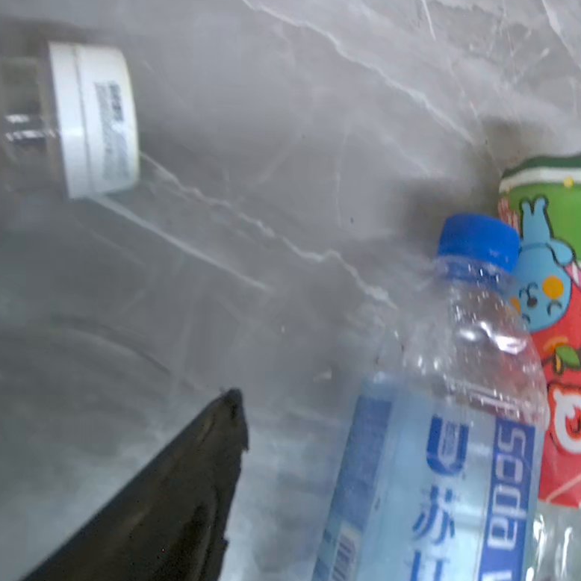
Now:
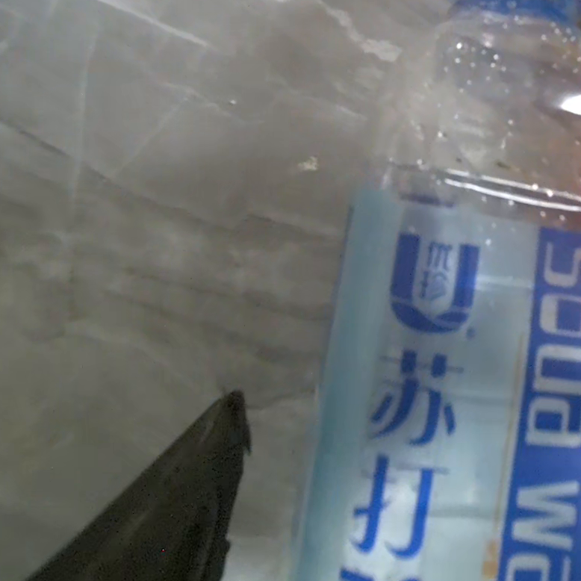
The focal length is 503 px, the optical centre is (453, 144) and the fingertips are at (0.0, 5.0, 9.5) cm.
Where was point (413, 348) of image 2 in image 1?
[436, 484]
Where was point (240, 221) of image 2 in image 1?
[280, 418]
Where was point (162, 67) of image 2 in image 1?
[241, 306]
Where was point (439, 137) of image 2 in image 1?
[448, 361]
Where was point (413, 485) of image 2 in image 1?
[433, 570]
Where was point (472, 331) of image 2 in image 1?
[464, 475]
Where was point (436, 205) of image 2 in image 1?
[449, 401]
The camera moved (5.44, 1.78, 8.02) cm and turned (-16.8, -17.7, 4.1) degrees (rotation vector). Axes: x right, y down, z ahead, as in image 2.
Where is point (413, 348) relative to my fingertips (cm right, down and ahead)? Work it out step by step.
In image 1: (436, 484)
Lens distortion: small
With the camera's turn undone = (436, 484) rotated by (16.8, 17.7, -4.1) degrees = (605, 304)
Parallax in x = 605 - 413 = 192 px
Pixels from centre = 605 - 453 = 152 px
Depth = (focal length * move right - pixels from centre * move ahead) / parallax = (503 * 5.44 - 152 * 8.02) / 192 = (2736.32 - 1219.04) / 192 = 1517.28 / 192 = 7.9 cm
Right of the camera ≈ -0.6 cm
Down from the camera ≈ 3.0 cm
Offset = (right, down, depth) - fingertips = (-0.6, 3.0, 7.9) - (0.0, 5.0, 9.5) = (-0.6, -2.0, -1.6) cm
If I closed now, would that point be between the fingertips? no
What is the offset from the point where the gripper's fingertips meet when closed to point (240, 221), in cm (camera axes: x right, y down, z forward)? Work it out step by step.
In image 1: (280, 418)
Lens distortion: small
With the camera's turn undone = (280, 418) rotated by (16.8, 17.7, -4.1) degrees = (463, 245)
Parallax in x = 463 - 240 = 223 px
Pixels from centre = 463 - 453 = 10 px
Depth = (focal length * move right - pixels from centre * move ahead) / parallax = (503 * 5.44 - 10 * 8.02) / 223 = (2736.32 - 80.2) / 223 = 2656.12 / 223 = 11.9 cm
Right of the camera = (x - centre x) * depth / focal length = (240 - 453) * 11.9 / 503 = -5.0 cm
Down from the camera = (y - centre y) * depth / focal length = (221 - 144) * 11.9 / 503 = 1.8 cm
Offset = (right, down, depth) - fingertips = (-5.0, 1.8, 11.9) - (0.0, 5.0, 9.5) = (-5.0, -3.2, 2.4) cm
If I closed now, would that point be between the fingertips? no
